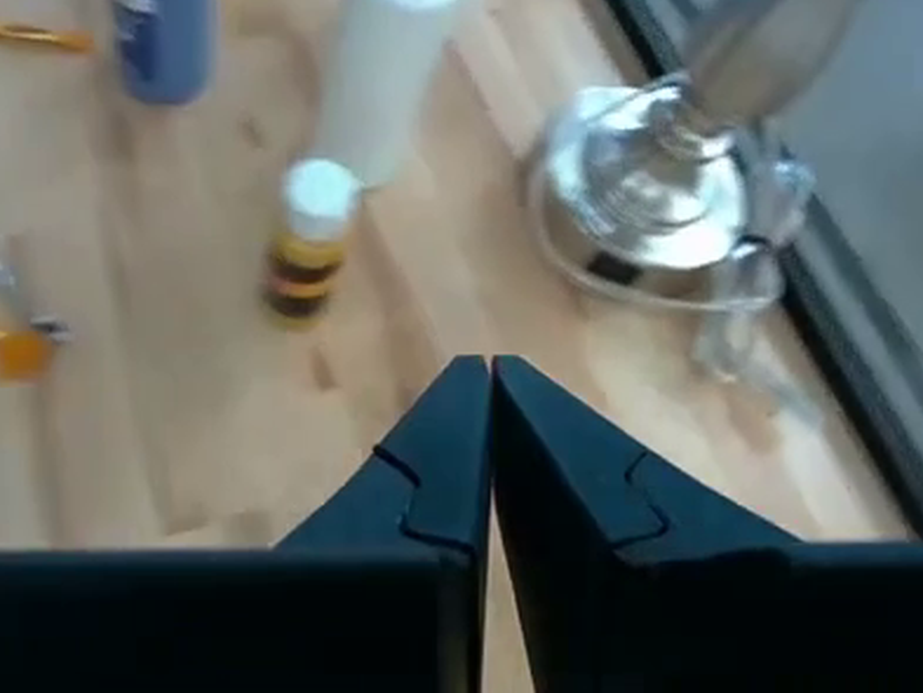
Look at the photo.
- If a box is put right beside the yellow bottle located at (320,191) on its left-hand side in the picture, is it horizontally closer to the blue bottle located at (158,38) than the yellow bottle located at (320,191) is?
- Yes
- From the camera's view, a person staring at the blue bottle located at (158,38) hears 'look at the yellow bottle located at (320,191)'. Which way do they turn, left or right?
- Right
